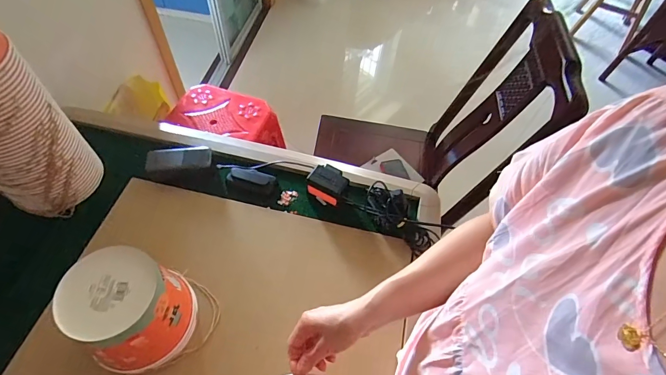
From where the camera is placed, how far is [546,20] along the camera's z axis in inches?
31.84

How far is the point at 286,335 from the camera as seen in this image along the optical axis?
2.063ft

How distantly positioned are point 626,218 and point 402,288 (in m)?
0.25

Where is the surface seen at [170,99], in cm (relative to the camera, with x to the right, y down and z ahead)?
(-67.2, -36.4, 150.4)

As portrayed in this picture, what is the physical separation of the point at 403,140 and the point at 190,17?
197.5 cm

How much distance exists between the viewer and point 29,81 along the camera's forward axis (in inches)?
22.94

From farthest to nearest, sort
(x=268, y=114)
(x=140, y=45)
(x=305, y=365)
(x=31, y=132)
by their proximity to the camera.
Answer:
(x=140, y=45) → (x=268, y=114) → (x=31, y=132) → (x=305, y=365)

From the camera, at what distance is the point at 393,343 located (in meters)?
0.62

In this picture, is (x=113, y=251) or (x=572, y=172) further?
(x=113, y=251)

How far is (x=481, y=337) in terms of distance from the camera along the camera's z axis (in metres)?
0.33

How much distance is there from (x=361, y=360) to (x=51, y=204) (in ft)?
2.13

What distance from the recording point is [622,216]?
0.25 metres

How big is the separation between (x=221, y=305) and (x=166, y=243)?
5.93 inches

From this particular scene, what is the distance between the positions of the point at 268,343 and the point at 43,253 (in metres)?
0.47

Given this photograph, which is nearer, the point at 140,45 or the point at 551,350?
the point at 551,350

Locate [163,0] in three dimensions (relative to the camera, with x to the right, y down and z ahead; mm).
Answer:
(-1135, -1248, 2422)

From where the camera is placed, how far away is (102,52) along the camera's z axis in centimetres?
124.3

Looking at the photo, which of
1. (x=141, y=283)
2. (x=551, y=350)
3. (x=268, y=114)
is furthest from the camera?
(x=268, y=114)

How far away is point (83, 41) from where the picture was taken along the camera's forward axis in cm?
118.5

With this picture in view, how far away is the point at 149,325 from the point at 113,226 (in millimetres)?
226

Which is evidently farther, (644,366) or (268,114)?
(268,114)

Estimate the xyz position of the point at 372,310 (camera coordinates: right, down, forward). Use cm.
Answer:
(4.7, 14.6, 43.7)

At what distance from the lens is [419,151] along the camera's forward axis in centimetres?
136.0
